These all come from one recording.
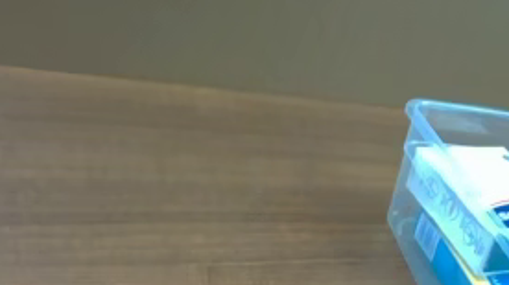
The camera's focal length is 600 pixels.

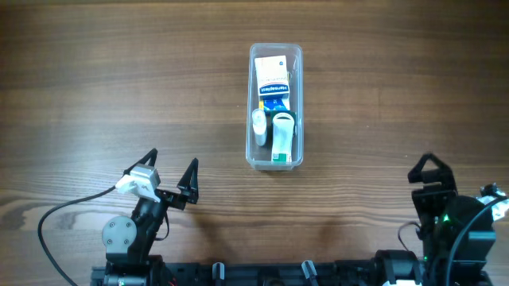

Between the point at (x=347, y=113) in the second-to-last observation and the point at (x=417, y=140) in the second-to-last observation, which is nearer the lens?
point at (x=417, y=140) in the second-to-last observation
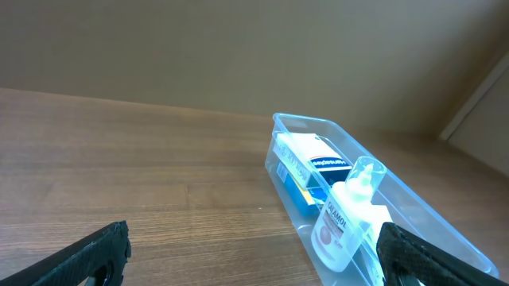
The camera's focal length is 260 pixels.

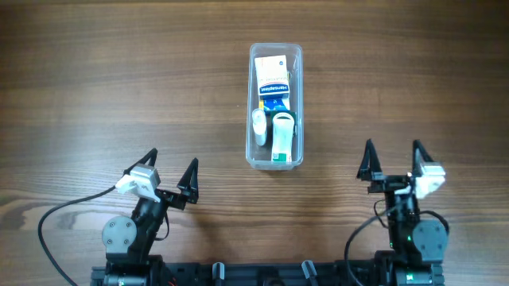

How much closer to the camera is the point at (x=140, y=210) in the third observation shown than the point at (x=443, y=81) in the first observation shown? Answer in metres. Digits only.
0.343
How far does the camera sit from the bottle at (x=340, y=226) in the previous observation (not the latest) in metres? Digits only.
0.271
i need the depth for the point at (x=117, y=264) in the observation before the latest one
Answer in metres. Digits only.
0.088
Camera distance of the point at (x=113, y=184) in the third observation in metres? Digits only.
0.340
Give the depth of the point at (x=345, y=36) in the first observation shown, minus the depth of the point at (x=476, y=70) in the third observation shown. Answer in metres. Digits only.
-0.206
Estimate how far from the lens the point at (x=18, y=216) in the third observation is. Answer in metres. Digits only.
0.268
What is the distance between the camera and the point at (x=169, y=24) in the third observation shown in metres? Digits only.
0.493
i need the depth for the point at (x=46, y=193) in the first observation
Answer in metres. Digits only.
0.428
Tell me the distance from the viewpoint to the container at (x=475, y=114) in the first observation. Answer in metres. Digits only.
0.431
